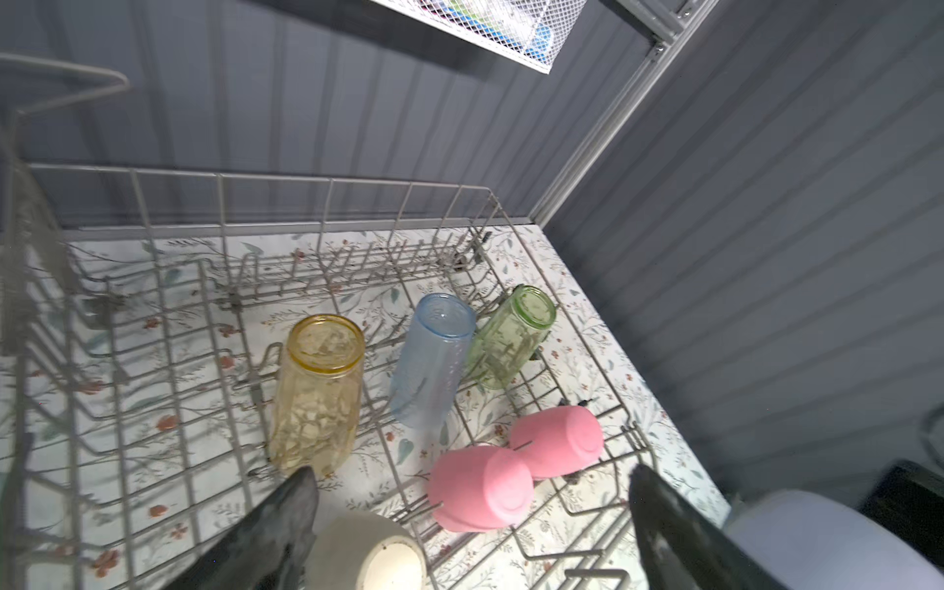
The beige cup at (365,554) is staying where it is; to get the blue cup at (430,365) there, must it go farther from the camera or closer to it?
closer

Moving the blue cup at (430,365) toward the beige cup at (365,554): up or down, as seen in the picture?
down

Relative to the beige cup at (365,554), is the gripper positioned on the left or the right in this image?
right

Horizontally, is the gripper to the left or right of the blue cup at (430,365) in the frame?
right

